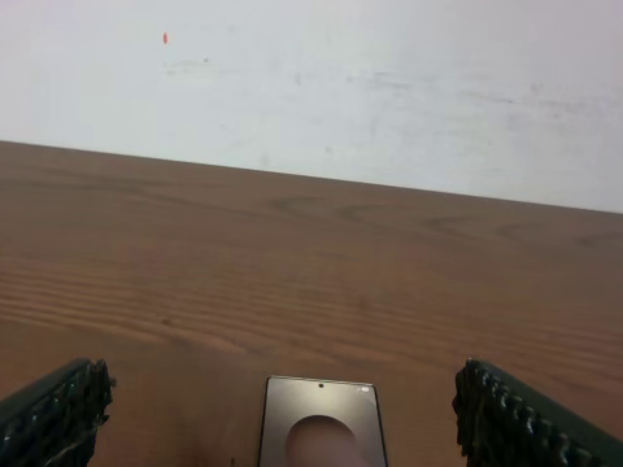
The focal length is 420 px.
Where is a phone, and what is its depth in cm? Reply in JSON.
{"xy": [322, 432], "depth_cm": 26.0}
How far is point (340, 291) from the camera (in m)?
0.392
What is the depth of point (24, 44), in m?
0.545
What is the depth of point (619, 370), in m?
0.341
